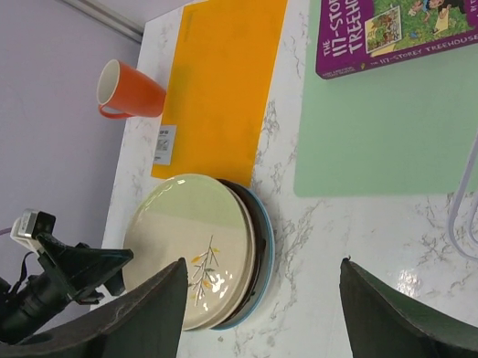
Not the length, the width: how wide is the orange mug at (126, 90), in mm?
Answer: 116
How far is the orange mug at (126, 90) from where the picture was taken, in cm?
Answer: 61.2
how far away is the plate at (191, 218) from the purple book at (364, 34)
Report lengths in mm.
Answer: 309
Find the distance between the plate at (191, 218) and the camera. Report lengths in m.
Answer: 0.492
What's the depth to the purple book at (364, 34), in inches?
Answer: 15.1
